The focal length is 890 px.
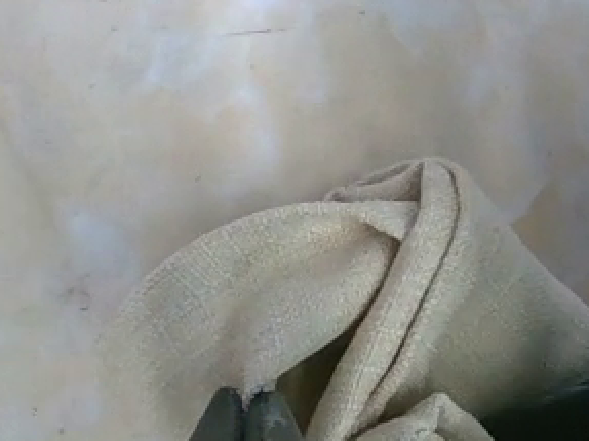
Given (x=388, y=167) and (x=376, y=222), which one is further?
(x=388, y=167)

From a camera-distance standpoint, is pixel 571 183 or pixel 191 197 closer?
pixel 191 197

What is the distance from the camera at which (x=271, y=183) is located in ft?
0.636

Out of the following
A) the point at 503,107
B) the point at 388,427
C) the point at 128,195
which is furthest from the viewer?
the point at 503,107

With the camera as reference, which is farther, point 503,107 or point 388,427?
point 503,107

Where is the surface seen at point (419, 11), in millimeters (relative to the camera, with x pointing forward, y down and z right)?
(207, -47, 28)

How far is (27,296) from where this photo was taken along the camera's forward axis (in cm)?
17.9

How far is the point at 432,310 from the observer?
0.161 metres

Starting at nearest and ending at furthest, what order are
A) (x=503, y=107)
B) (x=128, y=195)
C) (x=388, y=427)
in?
(x=388, y=427) → (x=128, y=195) → (x=503, y=107)

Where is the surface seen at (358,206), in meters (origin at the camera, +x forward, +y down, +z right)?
(0.163, -0.002, 0.011)

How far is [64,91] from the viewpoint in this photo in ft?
0.609

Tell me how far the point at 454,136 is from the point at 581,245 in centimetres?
4.0

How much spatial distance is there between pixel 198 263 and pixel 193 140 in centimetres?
4.5

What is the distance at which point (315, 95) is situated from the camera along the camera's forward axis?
0.199 metres

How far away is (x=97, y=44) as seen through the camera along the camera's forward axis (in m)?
0.189

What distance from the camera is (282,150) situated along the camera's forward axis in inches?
7.69

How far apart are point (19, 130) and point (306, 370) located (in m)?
0.078

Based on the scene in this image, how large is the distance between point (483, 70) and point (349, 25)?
0.033 m

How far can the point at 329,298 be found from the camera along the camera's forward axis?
0.517ft

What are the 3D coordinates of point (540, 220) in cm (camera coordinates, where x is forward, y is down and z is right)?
(20.8, 0.0, 5.6)

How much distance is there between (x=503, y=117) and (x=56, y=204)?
0.336ft

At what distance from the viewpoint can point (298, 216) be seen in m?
0.160

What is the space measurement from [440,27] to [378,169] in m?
0.036
